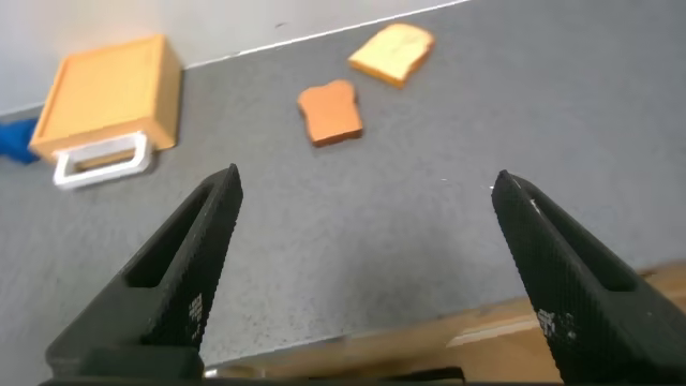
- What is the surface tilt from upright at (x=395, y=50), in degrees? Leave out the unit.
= 90
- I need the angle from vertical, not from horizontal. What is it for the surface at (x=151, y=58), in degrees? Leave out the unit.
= 88
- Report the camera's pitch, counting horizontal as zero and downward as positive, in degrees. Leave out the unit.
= 59
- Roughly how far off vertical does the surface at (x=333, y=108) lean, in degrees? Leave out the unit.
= 88
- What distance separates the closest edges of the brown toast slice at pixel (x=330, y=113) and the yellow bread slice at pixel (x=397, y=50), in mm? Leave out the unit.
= 43
